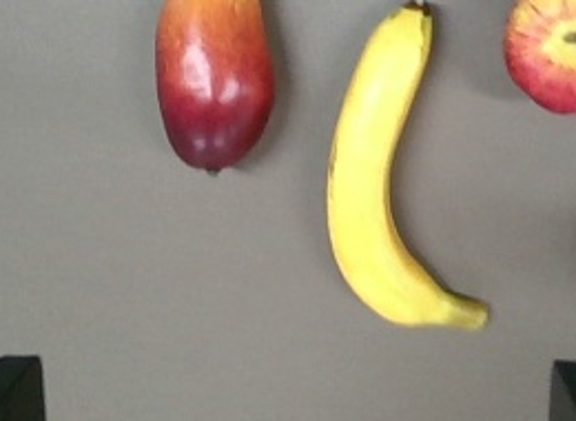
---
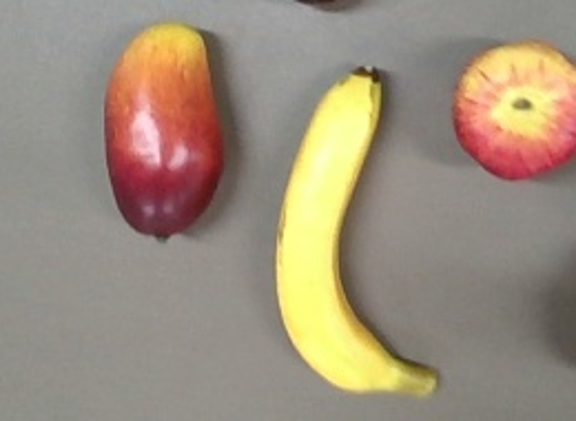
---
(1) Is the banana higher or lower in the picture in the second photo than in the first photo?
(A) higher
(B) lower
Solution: B
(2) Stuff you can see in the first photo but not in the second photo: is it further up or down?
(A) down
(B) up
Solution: A
